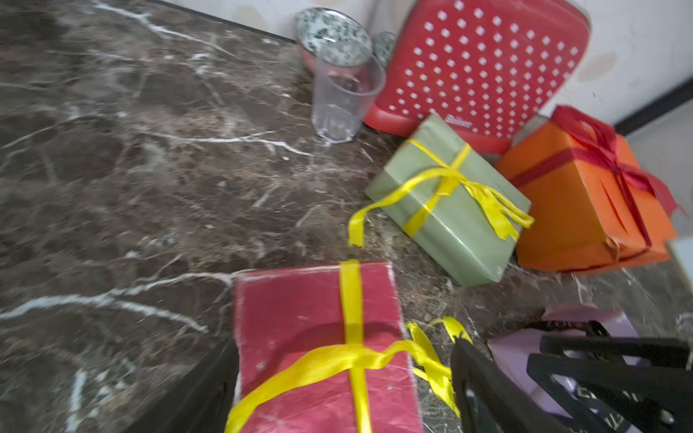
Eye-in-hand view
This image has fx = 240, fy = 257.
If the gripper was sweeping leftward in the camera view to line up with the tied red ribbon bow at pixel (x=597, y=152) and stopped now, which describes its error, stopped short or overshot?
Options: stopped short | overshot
overshot
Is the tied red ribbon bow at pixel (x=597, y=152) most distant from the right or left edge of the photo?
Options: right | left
left
